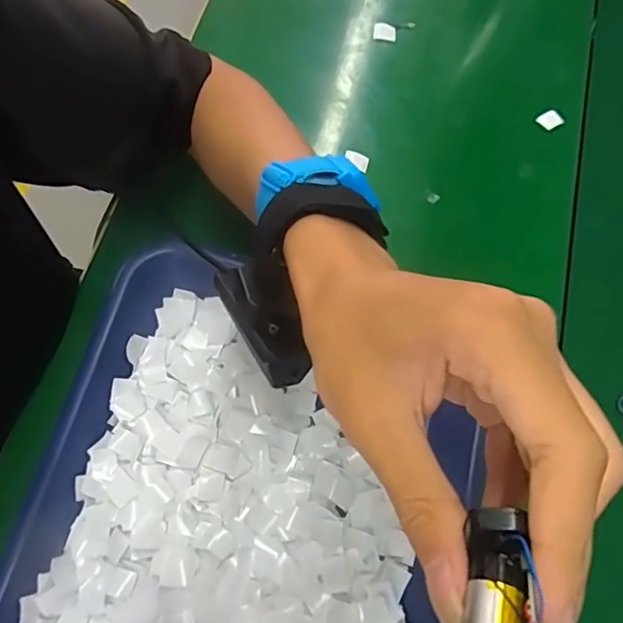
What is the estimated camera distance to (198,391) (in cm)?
36.6

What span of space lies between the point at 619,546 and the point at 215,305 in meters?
0.306

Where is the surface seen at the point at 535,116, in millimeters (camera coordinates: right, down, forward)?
(187, -163, 485)

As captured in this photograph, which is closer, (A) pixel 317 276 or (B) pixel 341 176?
(A) pixel 317 276

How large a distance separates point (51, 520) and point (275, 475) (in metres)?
0.132

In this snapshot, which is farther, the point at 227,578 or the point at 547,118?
the point at 547,118

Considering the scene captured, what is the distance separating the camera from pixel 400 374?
18.2 cm

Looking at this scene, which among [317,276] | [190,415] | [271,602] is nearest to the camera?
[317,276]

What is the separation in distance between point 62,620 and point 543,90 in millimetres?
524

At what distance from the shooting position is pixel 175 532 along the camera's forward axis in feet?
1.103

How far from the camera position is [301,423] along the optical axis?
0.370 meters

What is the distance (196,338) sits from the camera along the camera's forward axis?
0.382 meters

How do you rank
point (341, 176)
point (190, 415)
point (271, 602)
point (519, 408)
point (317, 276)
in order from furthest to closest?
point (190, 415), point (271, 602), point (341, 176), point (317, 276), point (519, 408)

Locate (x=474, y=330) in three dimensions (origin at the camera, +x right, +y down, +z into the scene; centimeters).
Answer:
(4.5, 0.6, 15.9)

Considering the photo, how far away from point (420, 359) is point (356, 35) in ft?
1.375

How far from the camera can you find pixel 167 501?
338 millimetres

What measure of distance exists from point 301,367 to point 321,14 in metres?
0.375

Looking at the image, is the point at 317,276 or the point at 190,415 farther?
the point at 190,415

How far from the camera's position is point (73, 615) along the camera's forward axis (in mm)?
315

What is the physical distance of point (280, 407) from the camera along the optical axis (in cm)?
37.1

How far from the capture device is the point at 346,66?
491 millimetres

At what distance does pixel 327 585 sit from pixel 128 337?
0.194 m

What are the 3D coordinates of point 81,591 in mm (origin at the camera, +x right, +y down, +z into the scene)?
(-132, 160, 320)
